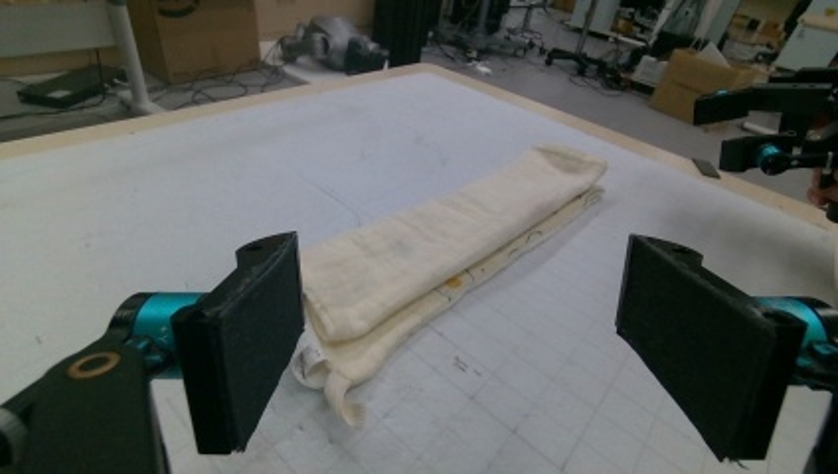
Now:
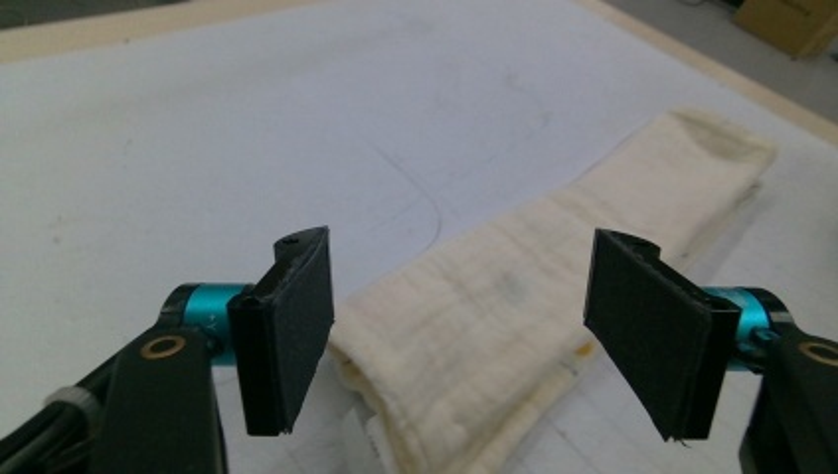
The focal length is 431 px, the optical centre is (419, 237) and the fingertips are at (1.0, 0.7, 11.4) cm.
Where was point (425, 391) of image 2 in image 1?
[337, 300]
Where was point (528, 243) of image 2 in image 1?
[416, 224]
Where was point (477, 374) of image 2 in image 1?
[375, 293]
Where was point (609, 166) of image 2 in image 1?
[482, 181]
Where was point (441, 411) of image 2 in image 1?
[350, 313]
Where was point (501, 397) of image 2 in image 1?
[389, 303]
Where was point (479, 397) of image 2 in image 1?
[375, 305]
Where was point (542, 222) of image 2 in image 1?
[427, 211]
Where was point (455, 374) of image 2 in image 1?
[360, 293]
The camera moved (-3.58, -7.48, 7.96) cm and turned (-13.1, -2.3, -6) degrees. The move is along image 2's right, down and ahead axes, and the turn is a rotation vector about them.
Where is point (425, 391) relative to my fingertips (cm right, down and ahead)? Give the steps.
Same point in image 1: (337, 300)
Lens distortion: small
With the camera's turn undone = (337, 300) rotated by (13.1, 2.3, 6) degrees = (354, 193)
Parallax in y = 193 − 391 = -198 px
Pixels from centre = 193 − 237 = -44 px
Depth = (focal length × move down − pixels from centre × move ahead) / parallax = (431 × (-7.48) − (-44) × 7.96) / (-198) = (-3223.88 − (-350.24)) / (-198) = -2873.64 / (-198) = 14.5 cm
Right of the camera = (x − centre x) × depth / focal length = (425 − 419) × 14.5 / 431 = 0.2 cm
Down from the camera = (y − centre y) × depth / focal length = (391 − 237) × 14.5 / 431 = 5.2 cm
From the fingertips = (right, down, depth) − fingertips = (0.2, 5.2, 14.5) − (1.0, 0.7, 11.4) = (-0.8, 4.5, 3.1) cm
Between the fingers? no
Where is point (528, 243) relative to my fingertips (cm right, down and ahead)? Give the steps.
Same point in image 1: (416, 224)
Lens distortion: small
With the camera's turn undone = (416, 224) rotated by (13.1, 2.3, 6) degrees = (440, 124)
Parallax in y = 124 − 243 = -119 px
Pixels from centre = 124 − 237 = -113 px
Depth = (focal length × move down − pixels from centre × move ahead) / parallax = (431 × (-7.48) − (-113) × 7.96) / (-119) = (-3223.88 − (-899.48)) / (-119) = -2324.4 / (-119) = 19.5 cm
Right of the camera = (x − centre x) × depth / focal length = (528 − 419) × 19.5 / 431 = 4.9 cm
Down from the camera = (y − centre y) × depth / focal length = (243 − 237) × 19.5 / 431 = 0.3 cm
From the fingertips = (right, down, depth) − fingertips = (4.9, 0.3, 19.5) − (1.0, 0.7, 11.4) = (3.9, -0.4, 8.1) cm
Between the fingers? no
